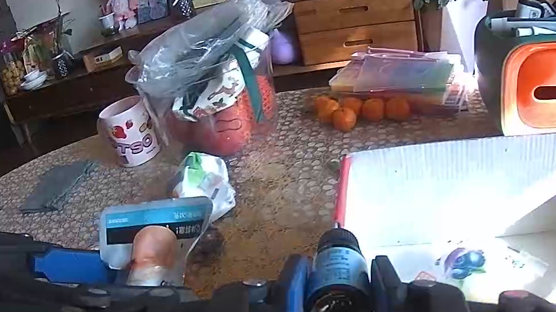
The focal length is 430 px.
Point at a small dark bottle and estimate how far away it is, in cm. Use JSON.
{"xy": [338, 282], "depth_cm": 12.0}
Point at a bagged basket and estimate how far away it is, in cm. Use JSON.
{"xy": [217, 83], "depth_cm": 56.8}
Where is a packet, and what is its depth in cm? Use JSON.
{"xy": [119, 220], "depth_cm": 19.6}
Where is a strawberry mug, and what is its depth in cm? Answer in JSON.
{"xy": [132, 132], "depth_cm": 62.0}
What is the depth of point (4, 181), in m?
0.71
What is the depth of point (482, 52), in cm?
51.4
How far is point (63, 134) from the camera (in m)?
2.21
